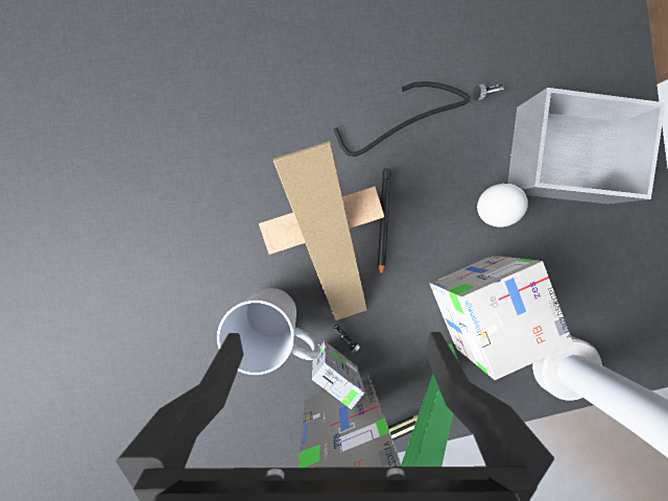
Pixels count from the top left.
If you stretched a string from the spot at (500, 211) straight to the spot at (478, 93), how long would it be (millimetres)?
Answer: 165
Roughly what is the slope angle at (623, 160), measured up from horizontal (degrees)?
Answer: 90
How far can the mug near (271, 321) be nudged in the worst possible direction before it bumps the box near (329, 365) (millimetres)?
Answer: 8
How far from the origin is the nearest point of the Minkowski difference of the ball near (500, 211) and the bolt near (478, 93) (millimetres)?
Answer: 119
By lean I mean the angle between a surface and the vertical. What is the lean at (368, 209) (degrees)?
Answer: 90
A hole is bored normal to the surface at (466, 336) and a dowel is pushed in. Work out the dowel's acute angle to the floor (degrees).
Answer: 0
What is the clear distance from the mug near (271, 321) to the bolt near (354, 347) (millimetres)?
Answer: 33
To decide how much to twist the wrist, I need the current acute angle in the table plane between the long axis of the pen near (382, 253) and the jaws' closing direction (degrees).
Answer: 87
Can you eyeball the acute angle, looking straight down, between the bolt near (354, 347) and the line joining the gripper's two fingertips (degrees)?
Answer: 49
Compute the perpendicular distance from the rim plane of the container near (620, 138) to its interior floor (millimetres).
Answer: 46
